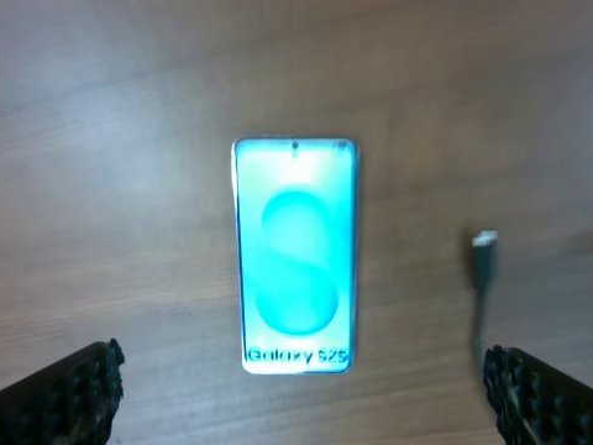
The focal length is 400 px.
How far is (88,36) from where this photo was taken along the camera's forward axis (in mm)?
220

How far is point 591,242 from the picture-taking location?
0.776 feet

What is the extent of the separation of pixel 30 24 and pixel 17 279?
5.93 inches

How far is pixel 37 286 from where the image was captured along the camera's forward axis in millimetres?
256

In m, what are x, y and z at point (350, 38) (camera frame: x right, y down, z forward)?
(0.029, -0.099, 0.215)

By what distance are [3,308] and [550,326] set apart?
35.2cm

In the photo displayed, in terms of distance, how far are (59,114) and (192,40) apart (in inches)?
3.43

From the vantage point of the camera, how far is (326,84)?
221 mm

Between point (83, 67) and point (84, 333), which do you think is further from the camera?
point (84, 333)

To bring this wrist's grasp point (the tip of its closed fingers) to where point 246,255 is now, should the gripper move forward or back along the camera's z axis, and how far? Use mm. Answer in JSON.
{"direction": "forward", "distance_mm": 145}

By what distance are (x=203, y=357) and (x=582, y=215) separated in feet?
0.83

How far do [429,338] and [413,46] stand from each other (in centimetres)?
17.6

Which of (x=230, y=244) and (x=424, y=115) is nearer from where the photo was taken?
(x=424, y=115)

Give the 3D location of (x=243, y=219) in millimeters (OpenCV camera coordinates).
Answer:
(-30, -2, 235)

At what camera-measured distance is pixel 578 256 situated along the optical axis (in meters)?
0.24

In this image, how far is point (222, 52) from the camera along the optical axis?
22.0cm

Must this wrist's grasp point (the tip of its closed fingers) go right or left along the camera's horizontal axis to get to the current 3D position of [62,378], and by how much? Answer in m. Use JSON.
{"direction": "left", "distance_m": 0.047}

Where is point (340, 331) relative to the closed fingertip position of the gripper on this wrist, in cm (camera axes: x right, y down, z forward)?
(2.5, 3.4, 15.3)

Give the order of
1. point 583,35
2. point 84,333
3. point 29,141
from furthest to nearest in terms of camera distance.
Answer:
point 84,333, point 29,141, point 583,35

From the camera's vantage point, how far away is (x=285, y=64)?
0.721ft

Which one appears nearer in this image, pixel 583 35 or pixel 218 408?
pixel 583 35

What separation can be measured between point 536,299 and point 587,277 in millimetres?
34

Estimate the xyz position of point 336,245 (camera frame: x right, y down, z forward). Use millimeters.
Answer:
(24, 13, 235)

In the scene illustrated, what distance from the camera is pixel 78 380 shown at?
0.269 ft

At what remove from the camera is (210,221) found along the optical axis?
24.2cm

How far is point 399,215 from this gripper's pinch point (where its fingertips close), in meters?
0.16

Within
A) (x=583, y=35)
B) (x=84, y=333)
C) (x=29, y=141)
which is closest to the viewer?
(x=583, y=35)
